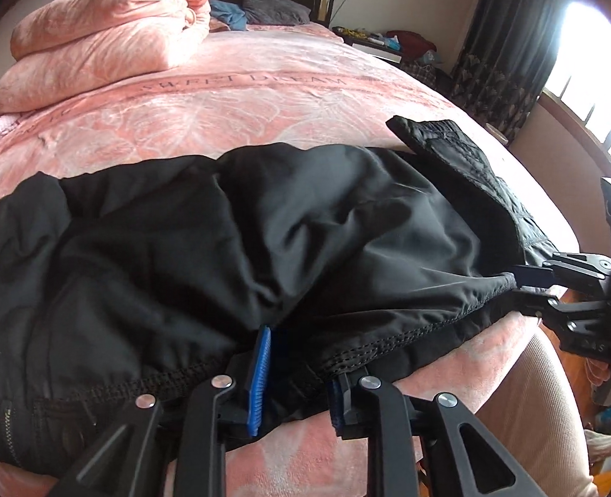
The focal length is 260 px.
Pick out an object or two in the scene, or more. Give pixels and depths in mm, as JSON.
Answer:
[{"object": "bed", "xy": [253, 108], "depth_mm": 316}, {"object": "black pants", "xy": [219, 241], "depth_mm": 132}]

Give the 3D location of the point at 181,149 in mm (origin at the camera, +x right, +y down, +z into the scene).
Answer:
(-132, -110, 237)

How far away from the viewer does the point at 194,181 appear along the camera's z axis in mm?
153

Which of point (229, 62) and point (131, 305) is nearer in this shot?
point (131, 305)

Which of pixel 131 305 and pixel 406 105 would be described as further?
pixel 406 105

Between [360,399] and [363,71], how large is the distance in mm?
790

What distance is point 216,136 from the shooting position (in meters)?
0.259

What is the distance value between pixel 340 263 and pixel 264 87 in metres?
0.386

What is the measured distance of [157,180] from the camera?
16.1cm

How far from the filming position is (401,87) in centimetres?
57.8

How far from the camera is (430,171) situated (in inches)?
9.43

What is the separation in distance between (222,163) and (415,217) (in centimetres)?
14.1

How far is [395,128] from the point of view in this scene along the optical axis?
0.265 metres

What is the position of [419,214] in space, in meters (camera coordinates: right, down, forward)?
(0.079, -0.024, 0.162)

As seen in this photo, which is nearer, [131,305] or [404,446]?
[404,446]

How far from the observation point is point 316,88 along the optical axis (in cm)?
40.6

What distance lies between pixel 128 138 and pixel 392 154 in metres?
0.310

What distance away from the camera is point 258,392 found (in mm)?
72
